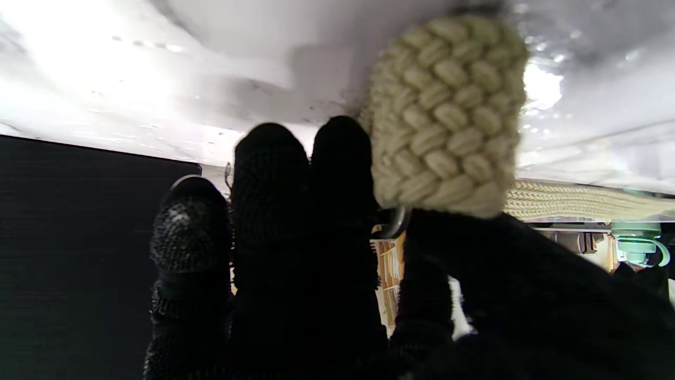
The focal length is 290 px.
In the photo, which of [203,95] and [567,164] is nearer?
[203,95]

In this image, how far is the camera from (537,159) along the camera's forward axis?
147mm

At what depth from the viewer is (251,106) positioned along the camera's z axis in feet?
0.31

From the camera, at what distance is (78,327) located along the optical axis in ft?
0.48

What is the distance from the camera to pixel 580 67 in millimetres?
66

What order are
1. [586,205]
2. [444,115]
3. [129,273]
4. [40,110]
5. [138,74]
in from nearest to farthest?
[444,115]
[138,74]
[40,110]
[129,273]
[586,205]

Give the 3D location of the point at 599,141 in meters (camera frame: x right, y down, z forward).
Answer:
(0.110, -0.021, 0.116)

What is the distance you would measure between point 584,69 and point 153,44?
0.10 metres

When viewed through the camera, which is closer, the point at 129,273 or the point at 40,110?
the point at 40,110

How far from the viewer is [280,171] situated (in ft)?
0.21

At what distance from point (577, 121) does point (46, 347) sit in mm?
249

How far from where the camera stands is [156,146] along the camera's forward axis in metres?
0.15

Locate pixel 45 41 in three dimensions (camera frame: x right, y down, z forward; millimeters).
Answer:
(-63, -34, 62)

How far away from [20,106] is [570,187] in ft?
1.01

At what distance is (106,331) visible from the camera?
0.15m

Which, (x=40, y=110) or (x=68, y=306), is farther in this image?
(x=68, y=306)

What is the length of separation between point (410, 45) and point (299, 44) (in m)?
0.02

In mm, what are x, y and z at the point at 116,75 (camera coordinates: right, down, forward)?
(-57, -32, 76)

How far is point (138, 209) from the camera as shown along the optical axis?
165 millimetres

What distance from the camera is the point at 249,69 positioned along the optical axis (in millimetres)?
72

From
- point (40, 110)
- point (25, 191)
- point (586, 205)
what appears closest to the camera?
point (40, 110)

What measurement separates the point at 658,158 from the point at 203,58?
0.659ft

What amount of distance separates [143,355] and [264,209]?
163 millimetres
